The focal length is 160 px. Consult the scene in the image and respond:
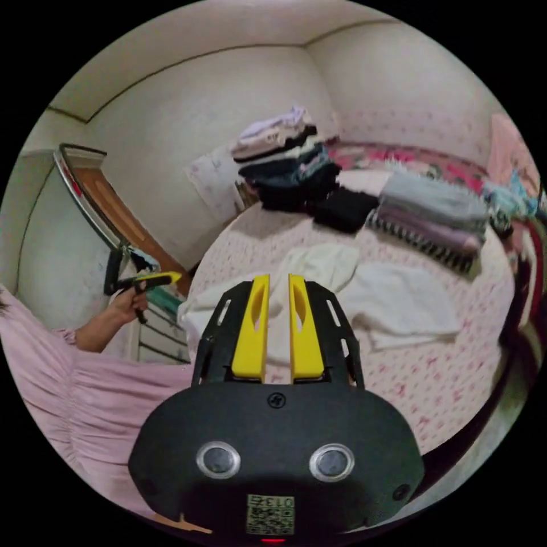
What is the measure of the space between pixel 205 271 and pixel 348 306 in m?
0.717

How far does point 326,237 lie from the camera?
24.34 inches

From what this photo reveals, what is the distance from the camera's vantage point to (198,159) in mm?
1738

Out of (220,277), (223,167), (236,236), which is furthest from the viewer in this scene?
(223,167)

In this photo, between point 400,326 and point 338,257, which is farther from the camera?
point 338,257

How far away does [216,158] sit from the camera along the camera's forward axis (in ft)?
5.996

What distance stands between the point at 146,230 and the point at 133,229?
331 mm

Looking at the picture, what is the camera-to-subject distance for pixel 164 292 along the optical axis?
109.5 centimetres

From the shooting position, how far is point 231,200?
229.5cm

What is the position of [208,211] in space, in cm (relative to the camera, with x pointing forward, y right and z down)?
(226.4, -100.9, -104.0)

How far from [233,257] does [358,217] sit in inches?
23.53

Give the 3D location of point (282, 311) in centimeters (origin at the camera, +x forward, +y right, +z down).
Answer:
(48.0, 2.7, 10.0)

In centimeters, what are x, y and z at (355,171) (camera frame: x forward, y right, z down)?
(94.6, 60.9, -79.6)

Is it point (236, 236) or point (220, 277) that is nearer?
point (220, 277)

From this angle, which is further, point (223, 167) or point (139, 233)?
point (223, 167)

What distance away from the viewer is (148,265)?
1147 mm

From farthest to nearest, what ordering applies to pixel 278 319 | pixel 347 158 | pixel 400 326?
pixel 347 158, pixel 278 319, pixel 400 326

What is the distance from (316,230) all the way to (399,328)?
0.506 m

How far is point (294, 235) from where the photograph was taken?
710 mm

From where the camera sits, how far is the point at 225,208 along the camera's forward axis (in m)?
2.334

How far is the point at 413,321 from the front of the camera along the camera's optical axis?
0.302m

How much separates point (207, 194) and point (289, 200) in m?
1.880

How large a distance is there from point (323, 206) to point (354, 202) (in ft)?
0.464
